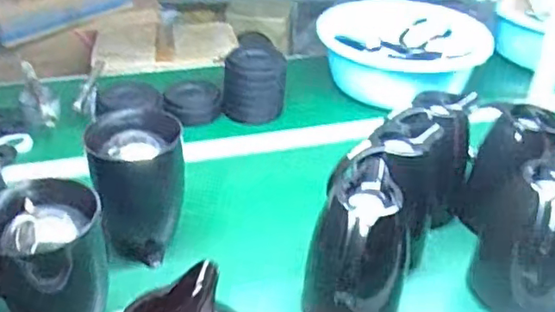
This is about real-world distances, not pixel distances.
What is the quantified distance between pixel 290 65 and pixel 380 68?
20.3 cm

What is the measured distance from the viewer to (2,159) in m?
1.016

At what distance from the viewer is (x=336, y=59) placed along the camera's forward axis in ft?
4.231

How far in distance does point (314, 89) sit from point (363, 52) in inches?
5.38

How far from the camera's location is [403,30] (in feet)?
4.180

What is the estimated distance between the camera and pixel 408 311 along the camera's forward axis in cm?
81.7

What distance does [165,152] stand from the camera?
2.495ft

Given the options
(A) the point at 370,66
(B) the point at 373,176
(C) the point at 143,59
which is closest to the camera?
(B) the point at 373,176

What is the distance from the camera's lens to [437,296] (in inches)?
31.99

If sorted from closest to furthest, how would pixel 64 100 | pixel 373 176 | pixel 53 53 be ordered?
1. pixel 373 176
2. pixel 64 100
3. pixel 53 53

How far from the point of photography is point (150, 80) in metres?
1.192

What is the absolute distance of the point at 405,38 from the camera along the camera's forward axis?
1.276 metres

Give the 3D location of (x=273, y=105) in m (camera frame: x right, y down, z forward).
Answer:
(-0.008, -0.102, 1.149)

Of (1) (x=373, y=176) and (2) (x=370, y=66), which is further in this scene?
(2) (x=370, y=66)

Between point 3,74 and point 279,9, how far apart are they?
4.741 feet

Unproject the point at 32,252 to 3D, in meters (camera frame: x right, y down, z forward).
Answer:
(-0.272, 0.107, 0.630)

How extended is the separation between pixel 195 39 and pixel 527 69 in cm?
98.8

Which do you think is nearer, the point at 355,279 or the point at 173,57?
the point at 355,279

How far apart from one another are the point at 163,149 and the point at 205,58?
992 mm

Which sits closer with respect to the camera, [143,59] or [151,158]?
[151,158]

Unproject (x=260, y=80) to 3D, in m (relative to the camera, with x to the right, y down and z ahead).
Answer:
(-0.034, -0.151, 1.140)

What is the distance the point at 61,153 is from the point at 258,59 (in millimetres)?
426

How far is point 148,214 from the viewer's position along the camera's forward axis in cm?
80.6
